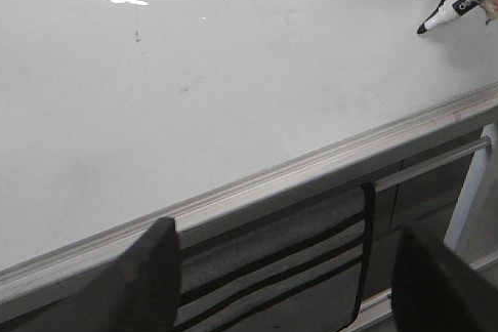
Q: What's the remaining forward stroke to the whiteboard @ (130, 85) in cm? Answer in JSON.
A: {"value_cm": 18}
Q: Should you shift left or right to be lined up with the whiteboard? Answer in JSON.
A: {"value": "left"}
